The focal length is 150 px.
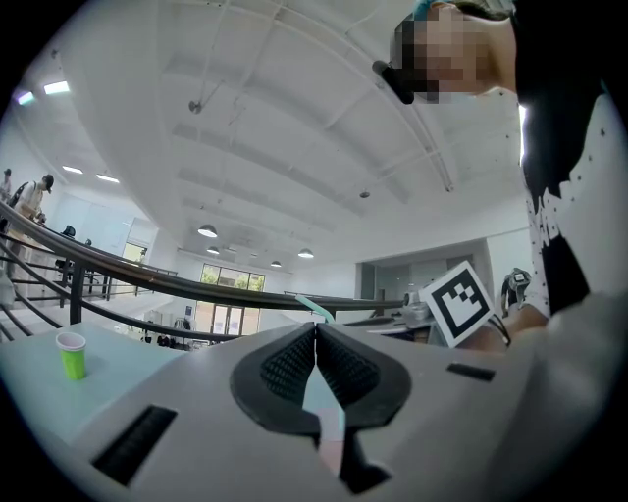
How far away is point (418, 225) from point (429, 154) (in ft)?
6.833

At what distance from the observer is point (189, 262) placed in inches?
222.49

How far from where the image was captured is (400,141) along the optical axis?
2.143m

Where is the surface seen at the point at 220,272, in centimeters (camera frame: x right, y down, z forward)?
(-426.8, 98.0, 611.2)

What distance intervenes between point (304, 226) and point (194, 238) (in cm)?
503.4

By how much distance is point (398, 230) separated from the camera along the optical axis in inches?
151.47

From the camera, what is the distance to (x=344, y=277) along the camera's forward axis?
525.1cm

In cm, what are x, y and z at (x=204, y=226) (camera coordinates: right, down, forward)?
(-280.1, -61.3, 329.4)

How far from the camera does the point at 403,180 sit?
10.050 feet

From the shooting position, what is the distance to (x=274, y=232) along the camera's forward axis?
5.933 metres

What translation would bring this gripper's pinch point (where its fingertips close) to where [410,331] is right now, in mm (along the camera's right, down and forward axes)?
(91, 30, 15)

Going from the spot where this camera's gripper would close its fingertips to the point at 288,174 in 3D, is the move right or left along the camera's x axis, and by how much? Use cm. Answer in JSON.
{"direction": "left", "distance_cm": 61.3}

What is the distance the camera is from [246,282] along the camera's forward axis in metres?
6.419

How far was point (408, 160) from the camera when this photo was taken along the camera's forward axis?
2460 mm

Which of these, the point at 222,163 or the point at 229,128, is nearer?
the point at 229,128

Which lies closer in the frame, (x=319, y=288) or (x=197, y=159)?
(x=197, y=159)

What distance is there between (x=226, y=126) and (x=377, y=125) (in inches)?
111.90

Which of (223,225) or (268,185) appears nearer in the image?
(268,185)

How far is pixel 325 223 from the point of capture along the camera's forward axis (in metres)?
5.760

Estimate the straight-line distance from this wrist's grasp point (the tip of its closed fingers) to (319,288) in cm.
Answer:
627.6

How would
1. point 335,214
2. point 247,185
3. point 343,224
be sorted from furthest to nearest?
point 343,224 > point 335,214 > point 247,185

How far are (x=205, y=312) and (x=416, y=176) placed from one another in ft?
32.458

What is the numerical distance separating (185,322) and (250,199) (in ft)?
21.804

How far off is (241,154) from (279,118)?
1228mm

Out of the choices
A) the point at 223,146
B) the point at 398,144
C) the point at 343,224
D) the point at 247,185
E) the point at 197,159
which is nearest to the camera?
the point at 398,144

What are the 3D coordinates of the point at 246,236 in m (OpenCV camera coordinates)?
(-3.059, -0.642, 6.442)

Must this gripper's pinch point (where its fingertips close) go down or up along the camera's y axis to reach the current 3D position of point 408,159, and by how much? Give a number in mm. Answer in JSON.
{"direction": "up", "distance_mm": 1920}
